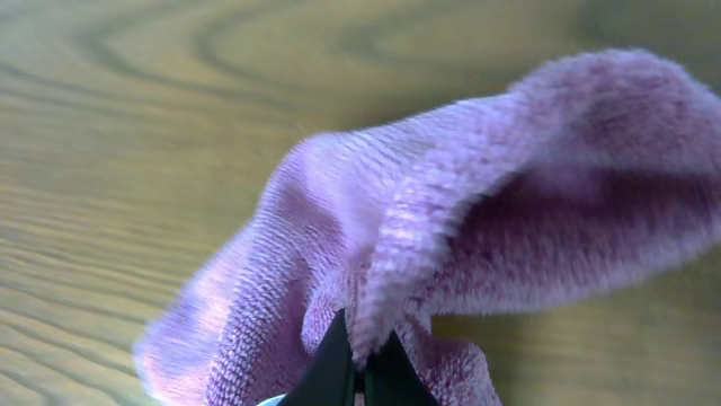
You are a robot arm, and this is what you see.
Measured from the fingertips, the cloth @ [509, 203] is 4.3 inches away.
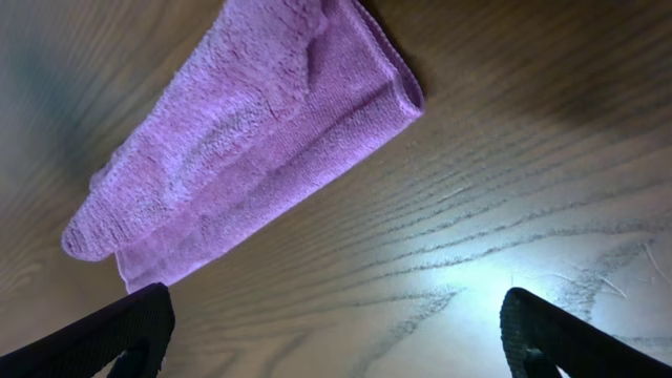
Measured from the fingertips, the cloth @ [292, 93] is 4.4 inches away.
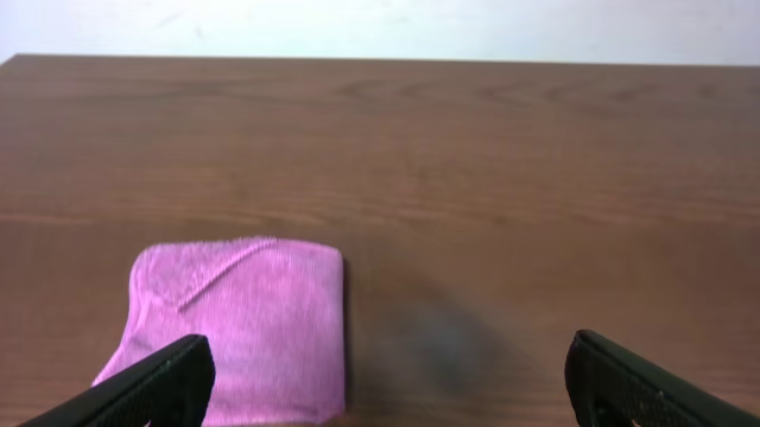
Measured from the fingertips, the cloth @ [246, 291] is 8.1 inches away.
